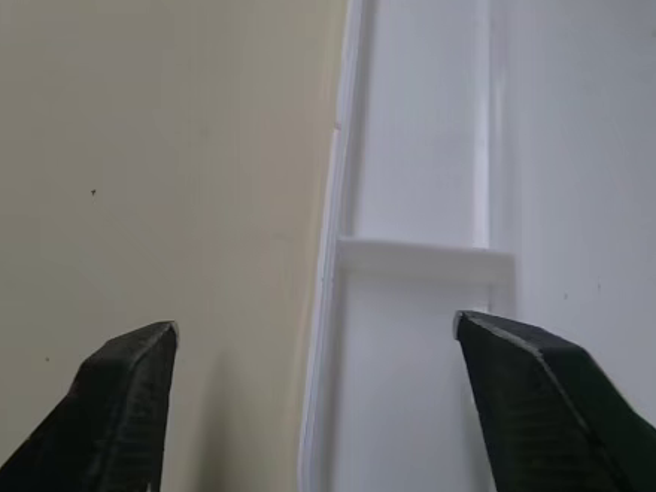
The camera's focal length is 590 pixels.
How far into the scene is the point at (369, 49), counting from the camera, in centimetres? 16.0cm
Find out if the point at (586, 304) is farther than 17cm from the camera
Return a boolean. false
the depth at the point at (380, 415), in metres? 0.121m
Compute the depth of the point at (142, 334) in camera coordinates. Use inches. 3.6in
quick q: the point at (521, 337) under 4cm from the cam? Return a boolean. false
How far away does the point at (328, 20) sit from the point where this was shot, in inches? 6.4in
